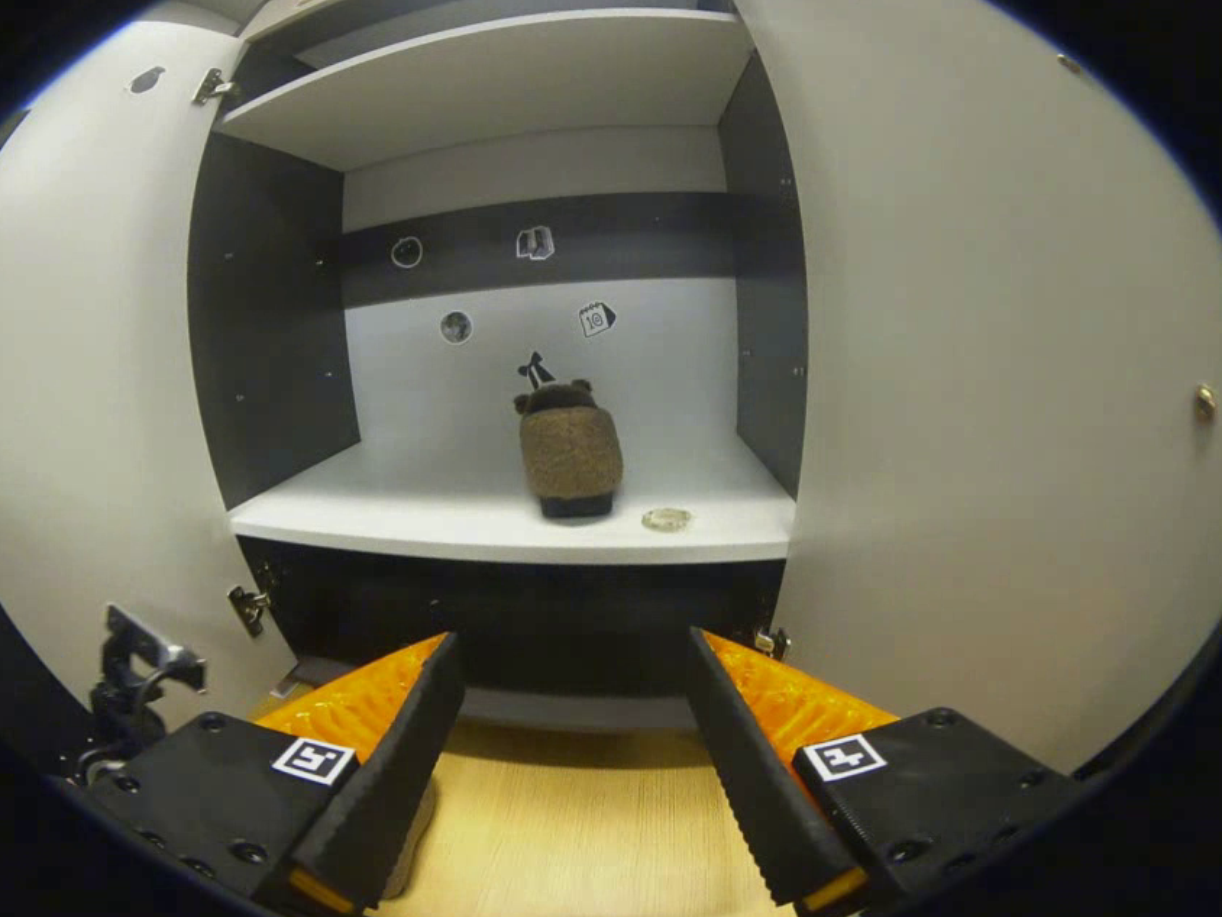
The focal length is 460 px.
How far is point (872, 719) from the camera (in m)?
0.074
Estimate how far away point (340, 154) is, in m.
0.409
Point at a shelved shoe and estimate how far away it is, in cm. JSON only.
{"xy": [571, 455], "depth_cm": 29.8}
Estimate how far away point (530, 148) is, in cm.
45.6
